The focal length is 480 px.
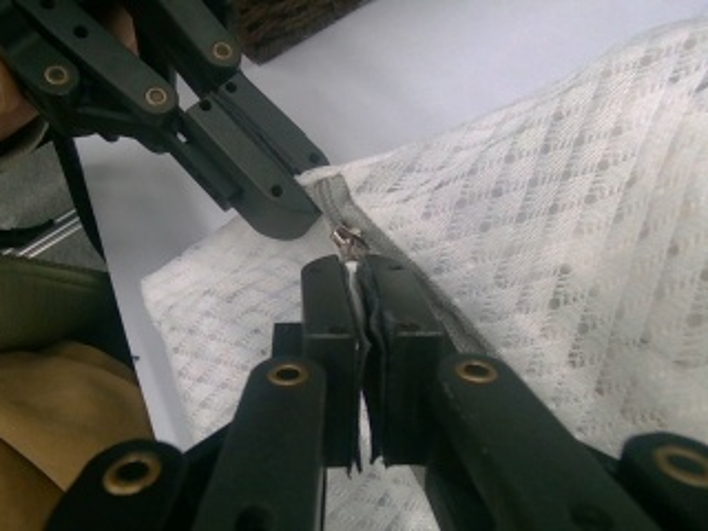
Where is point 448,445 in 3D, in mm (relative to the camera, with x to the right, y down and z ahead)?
(13, 25, 68)

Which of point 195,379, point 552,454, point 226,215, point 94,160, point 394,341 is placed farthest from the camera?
point 94,160

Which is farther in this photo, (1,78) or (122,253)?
(122,253)

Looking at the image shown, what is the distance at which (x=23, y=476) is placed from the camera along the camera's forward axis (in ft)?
0.619

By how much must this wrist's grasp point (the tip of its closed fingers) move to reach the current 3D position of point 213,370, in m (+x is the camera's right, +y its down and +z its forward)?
(-0.041, 0.025, 0.030)

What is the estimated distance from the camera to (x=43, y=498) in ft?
0.620

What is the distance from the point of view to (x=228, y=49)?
12.2 cm

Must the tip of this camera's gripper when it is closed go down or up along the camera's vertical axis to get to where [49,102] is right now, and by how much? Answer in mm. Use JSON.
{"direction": "up", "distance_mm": 45}

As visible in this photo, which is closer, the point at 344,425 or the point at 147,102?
the point at 344,425

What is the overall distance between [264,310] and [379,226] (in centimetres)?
4.7

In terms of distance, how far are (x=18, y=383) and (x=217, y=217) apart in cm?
13.2

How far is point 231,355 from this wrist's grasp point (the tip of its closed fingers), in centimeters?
5.1

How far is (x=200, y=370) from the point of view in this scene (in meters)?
0.143

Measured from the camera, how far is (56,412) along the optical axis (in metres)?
0.205

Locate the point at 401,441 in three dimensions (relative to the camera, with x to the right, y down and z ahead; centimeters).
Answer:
(0.7, 2.8, 7.8)

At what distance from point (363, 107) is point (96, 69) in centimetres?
14.8

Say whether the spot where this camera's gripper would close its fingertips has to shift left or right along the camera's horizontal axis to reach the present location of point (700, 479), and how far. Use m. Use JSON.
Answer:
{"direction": "right", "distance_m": 0.039}

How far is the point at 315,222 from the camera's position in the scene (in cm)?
12.8

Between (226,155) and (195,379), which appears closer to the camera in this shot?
(226,155)

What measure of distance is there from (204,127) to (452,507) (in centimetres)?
9.5

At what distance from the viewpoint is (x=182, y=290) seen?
15.9 cm

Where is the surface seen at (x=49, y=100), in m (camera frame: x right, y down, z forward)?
(-0.072, -0.039, 0.107)

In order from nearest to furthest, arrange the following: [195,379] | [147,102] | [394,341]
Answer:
[394,341] < [147,102] < [195,379]

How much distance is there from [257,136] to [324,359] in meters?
0.073

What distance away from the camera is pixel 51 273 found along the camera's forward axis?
0.284 m

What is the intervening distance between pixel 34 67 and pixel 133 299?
0.121 metres

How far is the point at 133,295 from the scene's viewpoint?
0.682 ft
